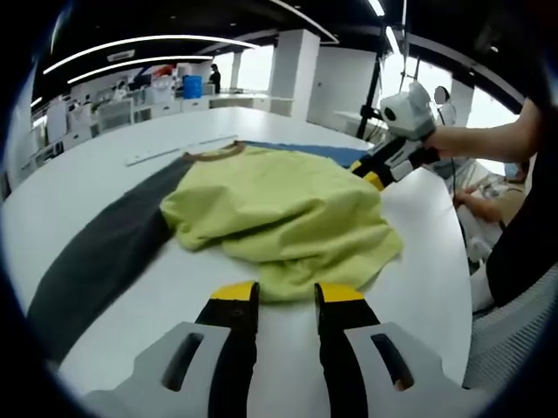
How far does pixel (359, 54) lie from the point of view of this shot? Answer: The distance from the camera to pixel (359, 54) is 327.4 centimeters.
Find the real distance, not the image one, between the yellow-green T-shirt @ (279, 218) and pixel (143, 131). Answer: The yellow-green T-shirt @ (279, 218) and pixel (143, 131) are 64.4 centimeters apart.
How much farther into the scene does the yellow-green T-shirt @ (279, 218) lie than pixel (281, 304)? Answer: Compared with pixel (281, 304), the yellow-green T-shirt @ (279, 218) is farther from the lens by 2.4 centimeters.
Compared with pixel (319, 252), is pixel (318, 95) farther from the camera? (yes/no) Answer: Yes.
